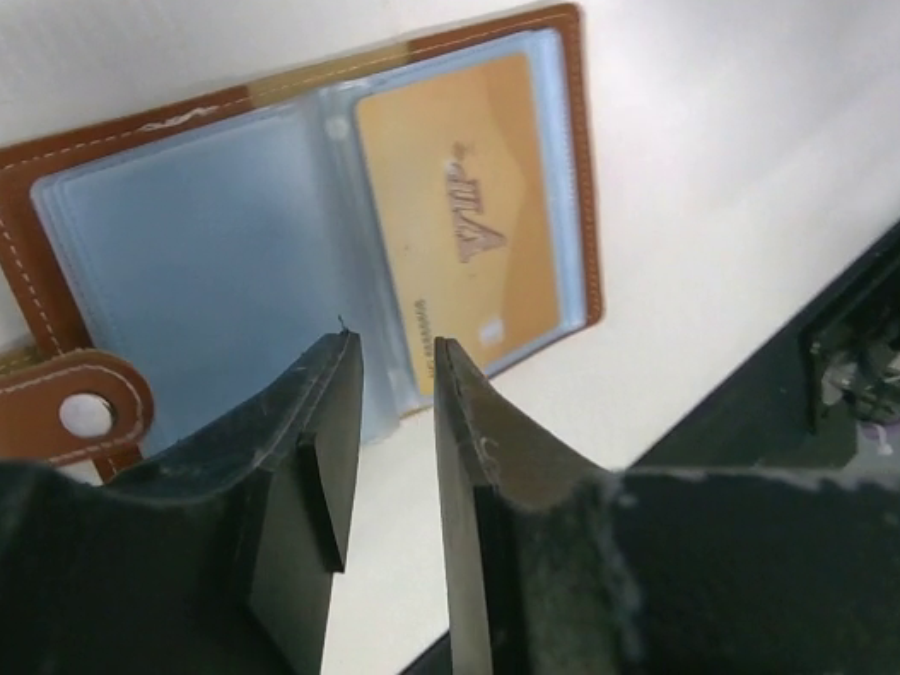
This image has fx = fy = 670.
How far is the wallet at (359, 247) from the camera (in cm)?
18.2
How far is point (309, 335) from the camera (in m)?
0.17
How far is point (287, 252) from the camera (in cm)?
16.0
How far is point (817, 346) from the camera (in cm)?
32.0
